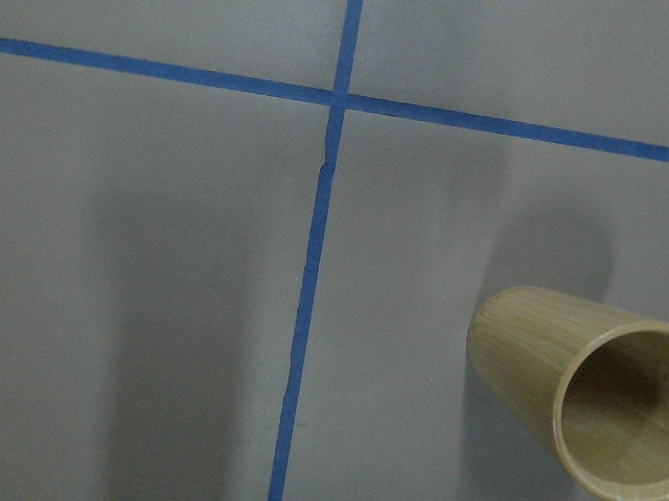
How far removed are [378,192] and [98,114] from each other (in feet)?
0.638

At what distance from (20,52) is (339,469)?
0.356 metres

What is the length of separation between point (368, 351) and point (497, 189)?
0.468 ft

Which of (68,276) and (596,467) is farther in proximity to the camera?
(68,276)

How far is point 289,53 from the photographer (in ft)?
1.058

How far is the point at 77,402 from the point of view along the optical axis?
1.094ft

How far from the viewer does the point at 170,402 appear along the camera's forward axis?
13.20 inches

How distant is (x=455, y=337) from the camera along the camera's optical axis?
1.107 feet

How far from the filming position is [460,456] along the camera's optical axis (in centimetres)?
34.3

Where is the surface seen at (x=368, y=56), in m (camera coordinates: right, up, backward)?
(0.022, 0.129, -0.324)

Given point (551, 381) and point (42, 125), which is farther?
point (42, 125)

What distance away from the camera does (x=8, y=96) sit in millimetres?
319

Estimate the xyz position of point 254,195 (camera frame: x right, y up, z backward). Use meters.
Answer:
(-0.055, 0.036, -0.328)

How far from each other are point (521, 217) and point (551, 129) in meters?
0.063

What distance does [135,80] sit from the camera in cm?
32.1

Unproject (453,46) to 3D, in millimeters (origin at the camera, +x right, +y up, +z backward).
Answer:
(79, 136, -325)

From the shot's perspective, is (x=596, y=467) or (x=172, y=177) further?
(x=172, y=177)

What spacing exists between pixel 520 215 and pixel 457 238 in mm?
46

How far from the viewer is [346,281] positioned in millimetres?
333

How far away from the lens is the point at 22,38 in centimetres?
31.7

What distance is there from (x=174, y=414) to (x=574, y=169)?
0.325 metres
